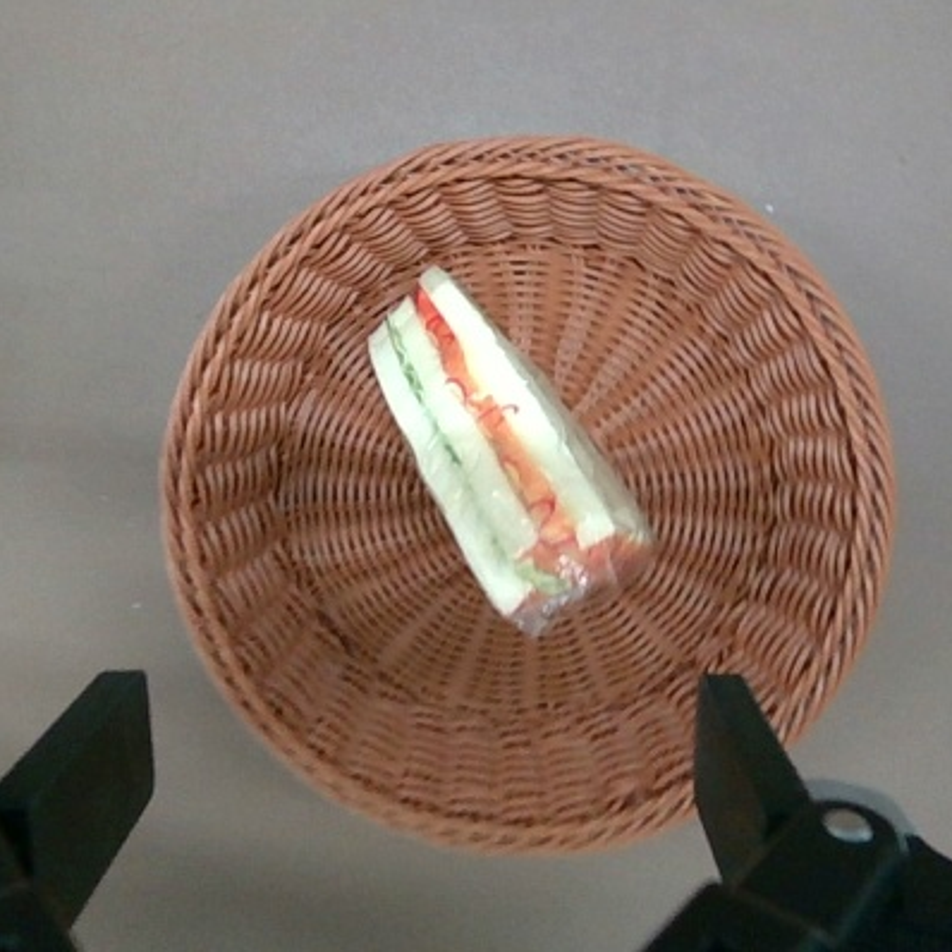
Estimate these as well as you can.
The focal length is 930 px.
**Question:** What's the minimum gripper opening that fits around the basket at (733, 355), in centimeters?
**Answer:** My estimate is 29.0 cm.

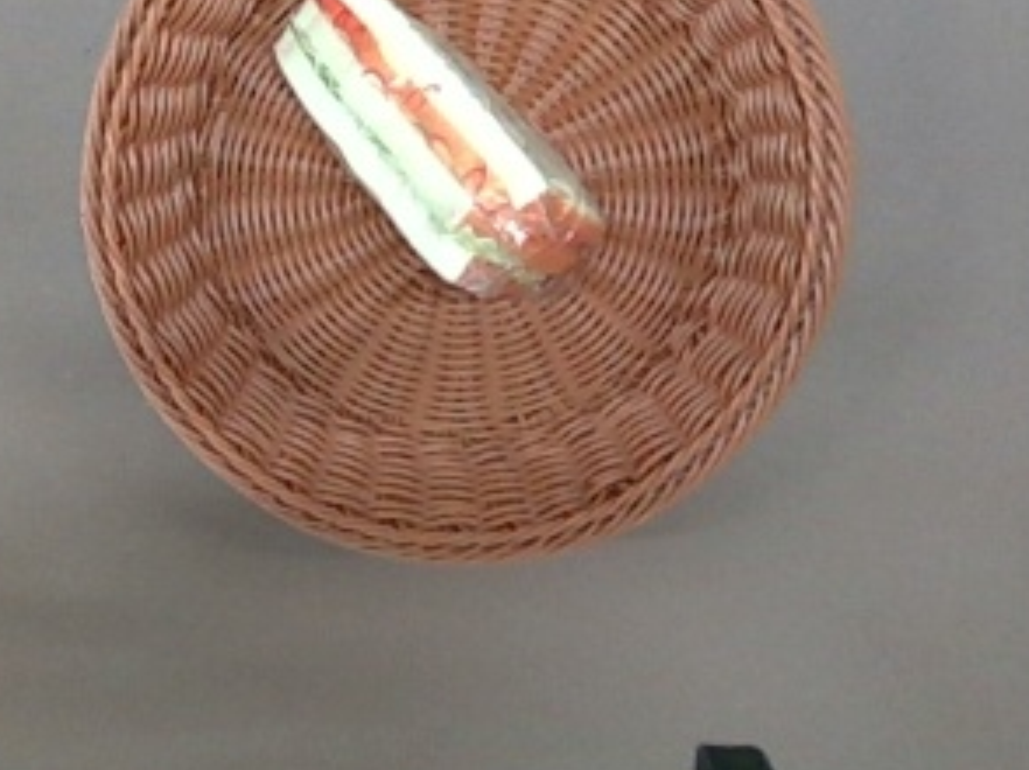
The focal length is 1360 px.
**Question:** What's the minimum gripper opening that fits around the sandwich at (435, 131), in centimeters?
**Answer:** My estimate is 5.4 cm.

